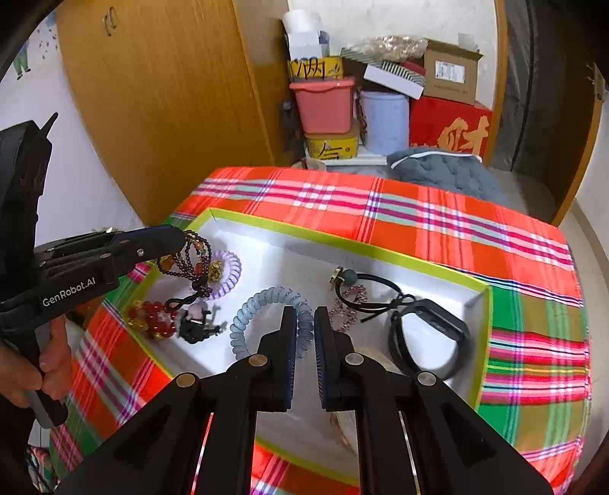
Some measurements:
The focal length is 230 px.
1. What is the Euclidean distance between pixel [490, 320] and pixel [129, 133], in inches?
39.9 inches
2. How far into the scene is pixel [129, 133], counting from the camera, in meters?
0.587 meters
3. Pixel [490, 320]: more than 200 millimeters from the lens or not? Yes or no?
no
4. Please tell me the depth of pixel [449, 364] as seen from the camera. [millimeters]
134 millimeters
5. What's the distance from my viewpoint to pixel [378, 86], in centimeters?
64.1 centimeters
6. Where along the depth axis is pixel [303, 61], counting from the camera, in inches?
23.1 inches
